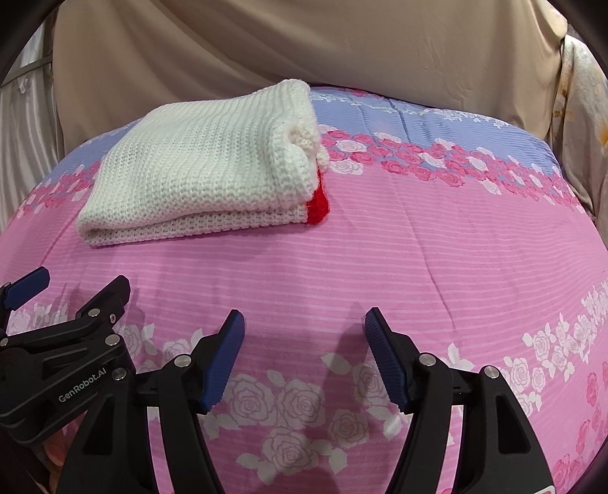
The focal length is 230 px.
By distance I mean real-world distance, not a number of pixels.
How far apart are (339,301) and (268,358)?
0.053 metres

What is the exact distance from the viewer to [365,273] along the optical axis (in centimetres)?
14.9

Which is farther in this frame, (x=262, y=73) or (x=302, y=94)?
(x=262, y=73)

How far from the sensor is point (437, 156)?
0.841ft

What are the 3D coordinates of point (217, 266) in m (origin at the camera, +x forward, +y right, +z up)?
(0.155, -0.062, -0.009)

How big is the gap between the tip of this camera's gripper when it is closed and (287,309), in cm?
1.4

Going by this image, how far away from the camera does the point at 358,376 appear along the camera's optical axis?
0.109 meters

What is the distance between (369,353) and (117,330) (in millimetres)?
166

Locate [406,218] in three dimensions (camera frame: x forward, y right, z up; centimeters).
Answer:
(18.3, 8.3, 2.9)

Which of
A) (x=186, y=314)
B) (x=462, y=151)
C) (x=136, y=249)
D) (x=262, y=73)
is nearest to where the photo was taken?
(x=186, y=314)

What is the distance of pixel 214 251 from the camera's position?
0.162 m

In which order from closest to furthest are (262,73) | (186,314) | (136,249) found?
(186,314) < (136,249) < (262,73)

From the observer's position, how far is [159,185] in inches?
5.49

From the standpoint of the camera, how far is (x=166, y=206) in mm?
140

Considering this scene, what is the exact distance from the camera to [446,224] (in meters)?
0.179

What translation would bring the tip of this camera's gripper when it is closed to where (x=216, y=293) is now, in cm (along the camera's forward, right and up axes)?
(1.2, -5.9, 1.1)

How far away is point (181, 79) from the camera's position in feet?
1.286

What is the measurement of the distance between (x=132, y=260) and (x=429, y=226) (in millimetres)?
249

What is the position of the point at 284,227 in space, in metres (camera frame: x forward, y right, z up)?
(0.175, -0.017, 0.019)

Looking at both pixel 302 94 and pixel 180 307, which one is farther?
pixel 302 94

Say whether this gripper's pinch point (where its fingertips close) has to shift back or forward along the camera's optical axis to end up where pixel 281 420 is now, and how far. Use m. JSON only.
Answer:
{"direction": "back", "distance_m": 0.034}

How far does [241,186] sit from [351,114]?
0.929ft

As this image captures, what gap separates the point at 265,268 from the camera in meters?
0.154

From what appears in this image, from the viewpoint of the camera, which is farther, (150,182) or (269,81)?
(269,81)

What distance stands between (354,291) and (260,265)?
63 millimetres

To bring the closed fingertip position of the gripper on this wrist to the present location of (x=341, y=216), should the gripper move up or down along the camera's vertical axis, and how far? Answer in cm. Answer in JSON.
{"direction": "up", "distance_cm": 6.6}

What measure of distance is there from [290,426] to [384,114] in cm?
42.8
